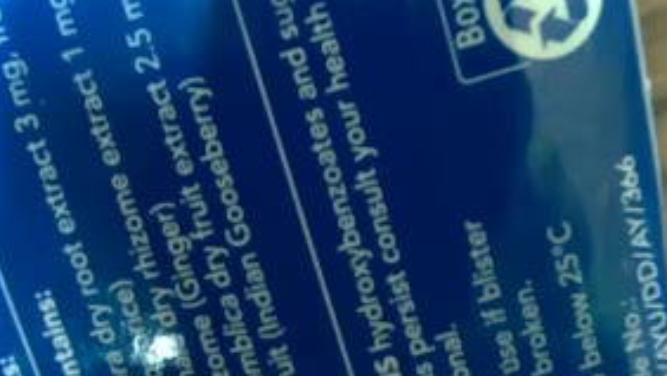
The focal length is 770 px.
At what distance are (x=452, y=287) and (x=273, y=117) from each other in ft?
0.070

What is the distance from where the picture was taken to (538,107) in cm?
6.5

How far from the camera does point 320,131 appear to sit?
64 mm

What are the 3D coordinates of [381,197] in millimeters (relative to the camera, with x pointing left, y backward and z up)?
(-4, -65, -1)

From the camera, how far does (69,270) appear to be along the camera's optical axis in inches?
2.55

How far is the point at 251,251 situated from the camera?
65 mm

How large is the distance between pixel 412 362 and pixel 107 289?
2.7 centimetres

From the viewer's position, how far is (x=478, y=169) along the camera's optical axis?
0.215 feet

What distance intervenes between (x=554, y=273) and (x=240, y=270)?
2.8cm

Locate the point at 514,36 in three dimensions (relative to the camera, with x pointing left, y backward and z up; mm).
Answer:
(-15, -64, 12)

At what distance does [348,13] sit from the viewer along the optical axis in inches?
2.48

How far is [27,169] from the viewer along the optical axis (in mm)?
64

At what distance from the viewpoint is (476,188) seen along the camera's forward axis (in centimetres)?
6.6

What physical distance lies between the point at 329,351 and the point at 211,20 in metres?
0.030

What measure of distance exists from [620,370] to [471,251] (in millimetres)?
18

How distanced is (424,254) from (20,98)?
36 millimetres

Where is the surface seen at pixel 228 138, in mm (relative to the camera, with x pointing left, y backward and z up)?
(9, -64, 4)

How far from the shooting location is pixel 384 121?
6.4 cm
